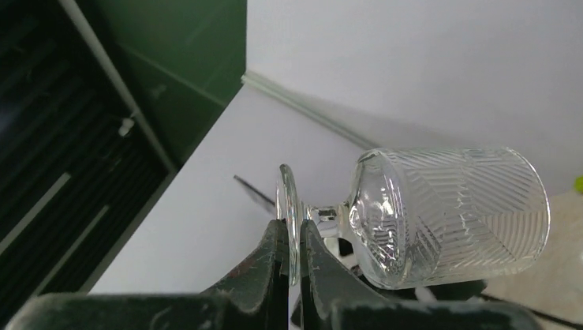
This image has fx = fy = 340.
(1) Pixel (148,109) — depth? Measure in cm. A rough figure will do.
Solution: Pixel (148,109) lies at roughly 240 centimeters from the camera.
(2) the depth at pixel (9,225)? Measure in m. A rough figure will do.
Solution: Pixel (9,225) sits 2.02 meters from the camera.
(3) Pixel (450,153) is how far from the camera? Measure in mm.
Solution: In this image, the depth of pixel (450,153) is roughly 153 millimeters.
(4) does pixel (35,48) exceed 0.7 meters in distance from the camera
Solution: yes
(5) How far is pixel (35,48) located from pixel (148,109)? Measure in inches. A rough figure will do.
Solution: Pixel (35,48) and pixel (148,109) are 32 inches apart.
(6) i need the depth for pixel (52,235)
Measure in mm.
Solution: Pixel (52,235) appears at a camera distance of 2407 millimeters.
